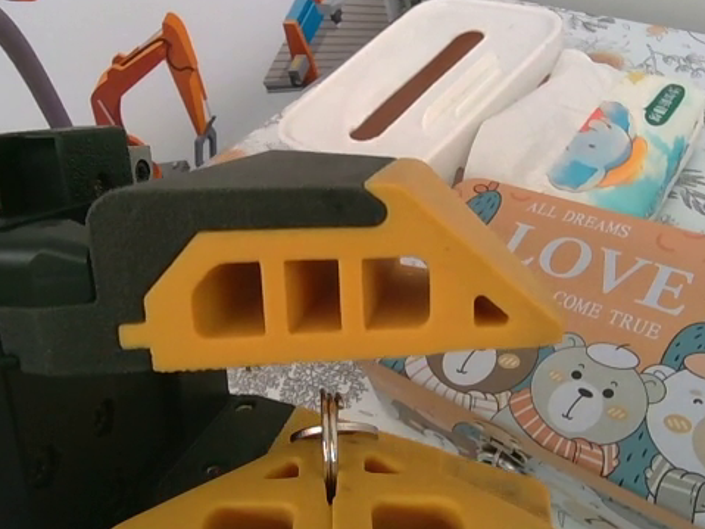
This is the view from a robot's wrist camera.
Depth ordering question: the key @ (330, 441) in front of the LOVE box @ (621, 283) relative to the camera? Yes
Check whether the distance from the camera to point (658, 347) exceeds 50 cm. No
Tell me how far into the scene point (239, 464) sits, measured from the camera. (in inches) Approx. 4.7 in
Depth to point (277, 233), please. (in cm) Approx. 7.3 cm
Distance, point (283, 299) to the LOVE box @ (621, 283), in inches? Approx. 9.2 in
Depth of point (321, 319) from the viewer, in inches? Approx. 3.2 in
